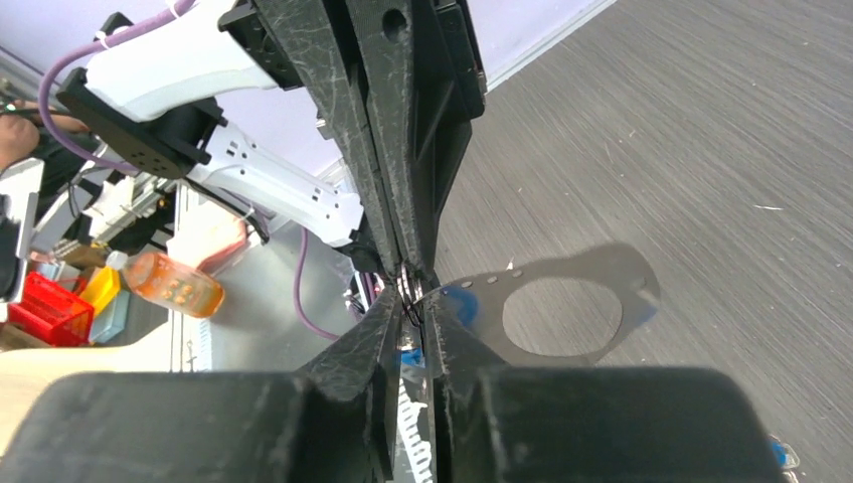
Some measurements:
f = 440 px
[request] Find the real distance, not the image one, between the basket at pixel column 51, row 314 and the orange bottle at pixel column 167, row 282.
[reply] 2.3 meters
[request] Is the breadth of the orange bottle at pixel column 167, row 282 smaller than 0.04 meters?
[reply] no
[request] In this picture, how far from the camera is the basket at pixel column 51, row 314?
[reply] 2.4 meters
